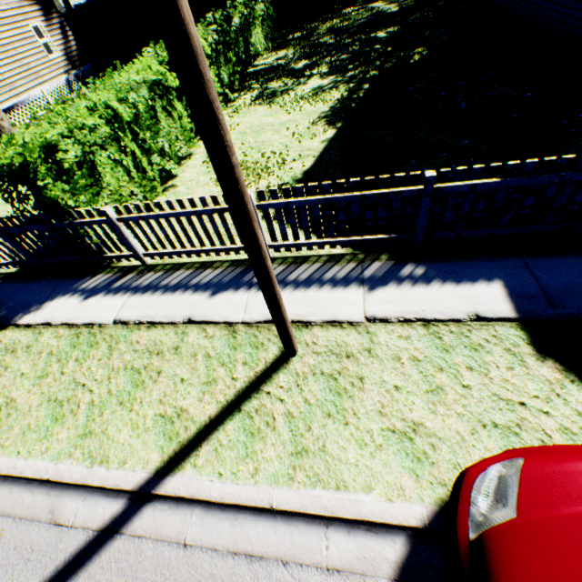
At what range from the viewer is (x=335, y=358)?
3.63m

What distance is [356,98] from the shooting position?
9555 mm

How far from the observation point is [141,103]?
267 inches

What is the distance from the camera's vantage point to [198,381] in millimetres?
3770

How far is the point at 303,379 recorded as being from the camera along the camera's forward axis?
3.53 metres

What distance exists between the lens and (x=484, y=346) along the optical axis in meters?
3.40

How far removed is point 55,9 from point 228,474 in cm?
2829

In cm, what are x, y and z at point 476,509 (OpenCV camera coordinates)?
(128, 151, 201)

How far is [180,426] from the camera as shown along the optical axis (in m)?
3.42

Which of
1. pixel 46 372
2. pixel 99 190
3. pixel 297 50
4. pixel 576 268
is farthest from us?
pixel 297 50

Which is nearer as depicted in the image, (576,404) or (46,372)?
(576,404)

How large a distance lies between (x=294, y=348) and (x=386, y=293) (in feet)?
5.19

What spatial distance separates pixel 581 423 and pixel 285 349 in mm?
3003

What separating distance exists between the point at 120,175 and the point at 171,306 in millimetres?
3275

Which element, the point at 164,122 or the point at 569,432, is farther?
the point at 164,122

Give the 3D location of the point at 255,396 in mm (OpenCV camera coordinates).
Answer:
(-433, 1265, 3504)

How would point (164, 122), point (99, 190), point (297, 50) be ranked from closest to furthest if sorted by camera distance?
point (99, 190)
point (164, 122)
point (297, 50)

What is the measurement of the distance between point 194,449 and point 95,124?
597 centimetres

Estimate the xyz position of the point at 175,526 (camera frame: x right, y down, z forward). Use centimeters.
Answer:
(-114, 235, 289)

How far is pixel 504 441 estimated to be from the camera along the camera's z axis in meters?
2.77

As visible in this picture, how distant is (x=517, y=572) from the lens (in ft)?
5.48

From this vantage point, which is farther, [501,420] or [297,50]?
[297,50]

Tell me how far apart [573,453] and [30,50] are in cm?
2674
